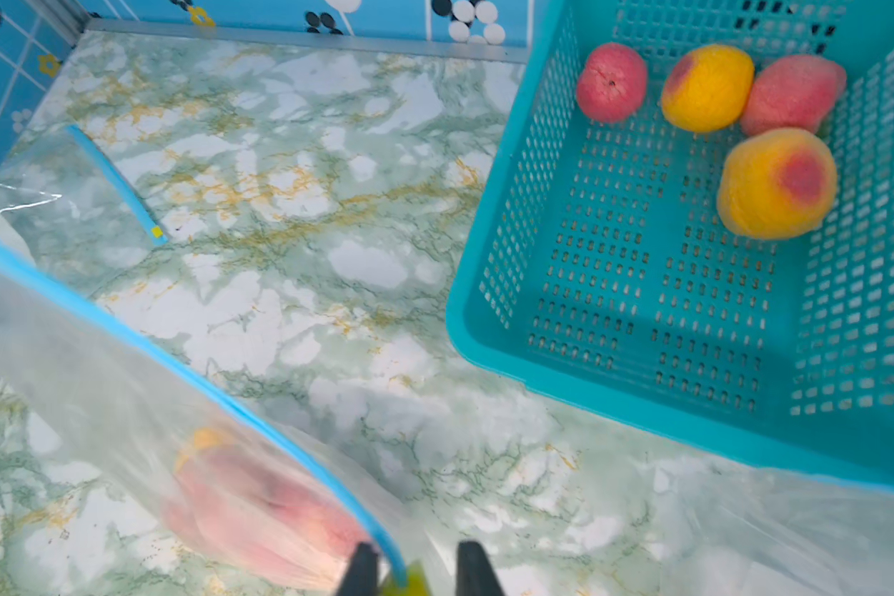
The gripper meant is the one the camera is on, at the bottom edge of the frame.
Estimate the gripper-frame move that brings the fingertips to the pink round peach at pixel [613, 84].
right 0.177 m, up 0.056 m and forward 0.387 m

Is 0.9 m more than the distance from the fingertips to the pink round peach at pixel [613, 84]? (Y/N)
Y

